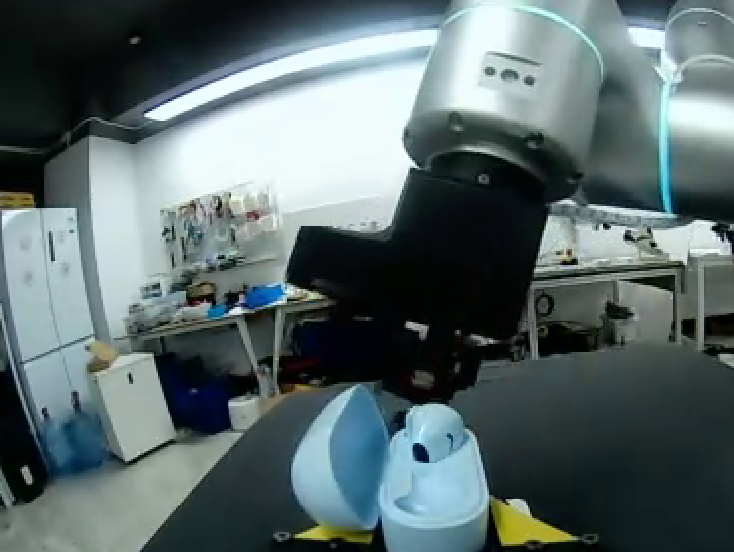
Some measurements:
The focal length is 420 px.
What's the as-the-crow-flies distance from the open case @ (414, 509) to the point at (143, 240) in feet? Tell me briefly.
Answer:
It's about 13.5 ft.
What's the as-the-crow-flies distance from the point at (198, 179) to the point at (547, 513) in feet? Tell me briefly.
Answer:
It's about 12.2 ft.
What's the as-the-crow-flies distance from the point at (416, 495) to the point at (274, 248) in feet? Tell me briefly.
Answer:
It's about 10.7 ft.
What's the as-the-crow-flies distance from the point at (515, 119) to the point at (303, 220) in feet? Tell me briefly.
Answer:
It's about 10.2 ft.
Distance of the point at (303, 220) from the lens in feet? Tell me briefly.
Answer:
10.5 ft, roughly.
